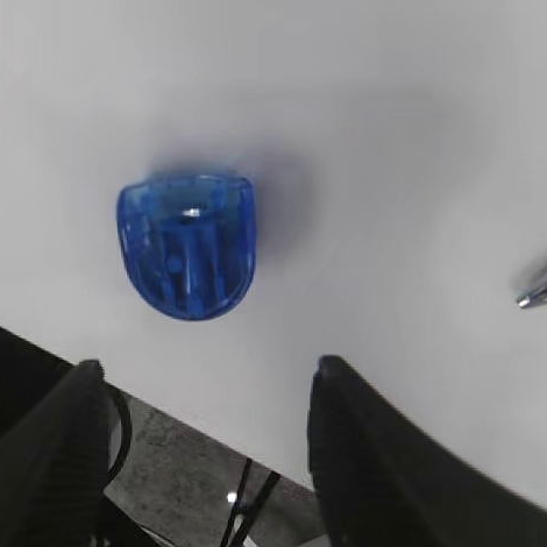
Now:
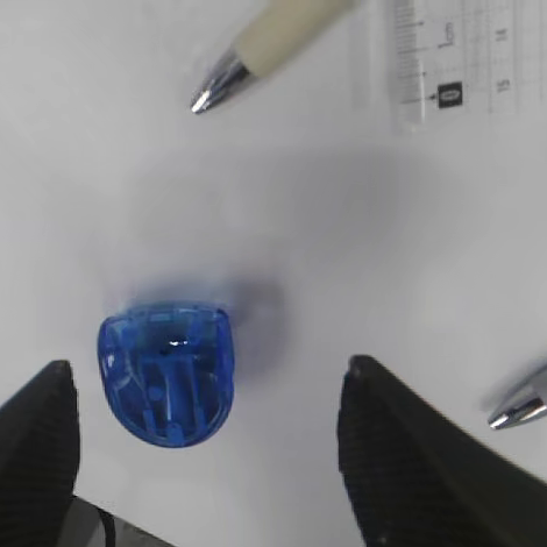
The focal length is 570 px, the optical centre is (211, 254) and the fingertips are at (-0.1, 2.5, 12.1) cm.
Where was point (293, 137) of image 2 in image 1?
out of view
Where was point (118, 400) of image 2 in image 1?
[136, 270]
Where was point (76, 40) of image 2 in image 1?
out of view
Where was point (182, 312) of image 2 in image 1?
[204, 178]
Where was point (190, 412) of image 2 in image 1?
[210, 284]
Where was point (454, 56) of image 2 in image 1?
out of view
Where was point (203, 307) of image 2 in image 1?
[225, 175]
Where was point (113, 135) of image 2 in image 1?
out of view
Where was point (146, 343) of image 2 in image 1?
[166, 211]
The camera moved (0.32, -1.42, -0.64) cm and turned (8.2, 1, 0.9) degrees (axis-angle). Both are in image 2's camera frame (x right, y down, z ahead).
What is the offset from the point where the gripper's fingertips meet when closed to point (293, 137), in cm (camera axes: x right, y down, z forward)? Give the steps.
Same point in image 1: out of view, so can't triangulate
Depth by eye ≈ 14.5 cm
Right of the camera = (x − centre x) × depth ÷ focal length = (293 − 211) × 14.5 ÷ 570 = 2.1 cm
Down from the camera = (y − centre y) × depth ÷ focal length = (137 − 254) × 14.5 ÷ 570 = -3.0 cm
From the fingertips = (right, down, depth) − fingertips = (2.1, -3.0, 14.5) − (-0.1, 2.5, 12.1) = (2.2, -5.5, 2.4) cm
Between the fingers? no
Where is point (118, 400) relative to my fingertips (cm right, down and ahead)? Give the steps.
Same point in image 1: (136, 270)
Lens distortion: small
Without the rotation = (136, 270) rotated by (-8.2, -1, -0.9) degrees = (126, 354)
Parallax in y = 354 − 400 = -46 px
Pixels from centre = 354 − 254 = 100 px
Depth = (focal length × move down − pixels from centre × move ahead) ÷ parallax = (570 × (-1.42) − 100 × (-0.64)) ÷ (-46) = (-809.4 − (-64)) ÷ (-46) = -745.4 ÷ (-46) = 16.2 cm
Right of the camera = (x − centre x) × depth ÷ focal length = (118 − 211) × 16.2 ÷ 570 = -2.6 cm
Down from the camera = (y − centre y) × depth ÷ focal length = (400 − 254) × 16.2 ÷ 570 = 4.1 cm
From the fingertips = (right, down, depth) − fingertips = (-2.6, 4.1, 16.2) − (-0.1, 2.5, 12.1) = (-2.5, 1.6, 4.1) cm
Between the fingers? no
